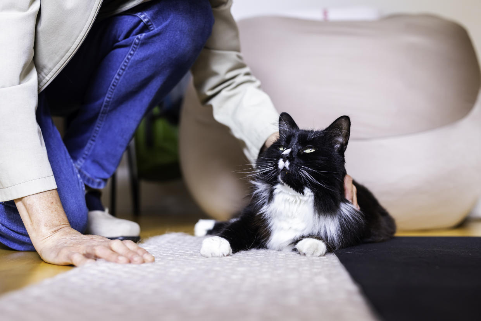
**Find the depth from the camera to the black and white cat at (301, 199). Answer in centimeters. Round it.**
109 centimeters

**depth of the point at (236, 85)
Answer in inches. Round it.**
51 inches

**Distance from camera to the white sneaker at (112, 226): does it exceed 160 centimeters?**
no

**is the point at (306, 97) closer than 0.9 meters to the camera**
no

